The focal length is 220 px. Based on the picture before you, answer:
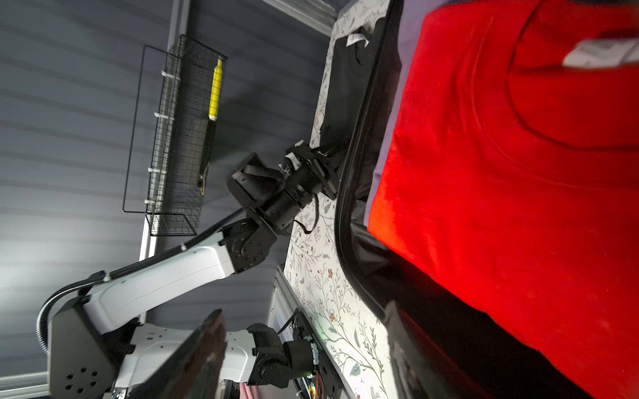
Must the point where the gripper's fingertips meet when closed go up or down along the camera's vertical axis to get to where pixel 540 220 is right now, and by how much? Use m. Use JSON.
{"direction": "up", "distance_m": 0.035}

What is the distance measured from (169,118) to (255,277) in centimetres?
49.5

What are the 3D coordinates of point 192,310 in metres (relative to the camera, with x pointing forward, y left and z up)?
(0.672, 0.345, -0.327)

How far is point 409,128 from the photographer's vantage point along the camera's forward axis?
217mm

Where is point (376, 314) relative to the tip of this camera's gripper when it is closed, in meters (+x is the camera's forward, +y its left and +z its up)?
(0.119, -0.067, -0.057)

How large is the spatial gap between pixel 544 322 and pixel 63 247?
31.92 inches

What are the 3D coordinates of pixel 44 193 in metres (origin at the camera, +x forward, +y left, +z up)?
(0.492, 0.579, 0.001)

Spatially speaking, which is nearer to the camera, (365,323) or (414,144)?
(414,144)

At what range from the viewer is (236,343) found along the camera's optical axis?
399mm

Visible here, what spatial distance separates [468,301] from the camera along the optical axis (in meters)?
0.169

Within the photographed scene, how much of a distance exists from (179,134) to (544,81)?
641 mm

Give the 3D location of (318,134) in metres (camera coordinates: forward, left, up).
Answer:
(0.619, -0.030, 0.155)

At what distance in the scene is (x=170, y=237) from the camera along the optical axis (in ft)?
1.996

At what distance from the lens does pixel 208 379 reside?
0.079m

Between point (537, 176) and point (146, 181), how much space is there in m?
0.692

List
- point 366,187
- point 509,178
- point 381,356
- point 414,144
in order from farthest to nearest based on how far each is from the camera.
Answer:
point 381,356
point 366,187
point 414,144
point 509,178

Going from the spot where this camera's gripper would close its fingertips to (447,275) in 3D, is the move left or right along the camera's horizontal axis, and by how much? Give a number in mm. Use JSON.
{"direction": "right", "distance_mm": 116}

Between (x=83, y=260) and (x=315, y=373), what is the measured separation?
0.596 metres

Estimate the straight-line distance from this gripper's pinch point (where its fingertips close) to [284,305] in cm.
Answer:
62.7

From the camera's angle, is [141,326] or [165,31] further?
[165,31]

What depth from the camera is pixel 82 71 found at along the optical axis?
480 mm

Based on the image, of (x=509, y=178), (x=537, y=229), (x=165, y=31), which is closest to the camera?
(x=537, y=229)

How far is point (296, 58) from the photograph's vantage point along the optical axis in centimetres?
65.5

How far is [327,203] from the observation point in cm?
52.5

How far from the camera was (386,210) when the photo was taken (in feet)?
0.751

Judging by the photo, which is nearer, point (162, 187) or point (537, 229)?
point (537, 229)

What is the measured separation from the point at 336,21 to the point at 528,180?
0.639 meters
